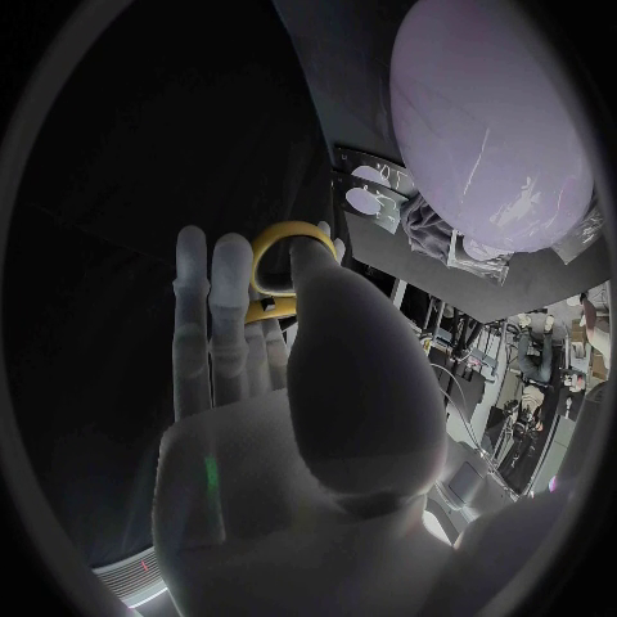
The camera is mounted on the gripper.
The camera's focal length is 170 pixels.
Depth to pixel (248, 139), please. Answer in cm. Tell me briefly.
Around 44.6 centimetres.
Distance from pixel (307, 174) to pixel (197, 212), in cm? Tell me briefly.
Estimated: 59.4 centimetres.
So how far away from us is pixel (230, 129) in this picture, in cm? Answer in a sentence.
The camera is 38.1 centimetres from pixel (230, 129).
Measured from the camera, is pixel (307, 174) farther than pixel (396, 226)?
Yes
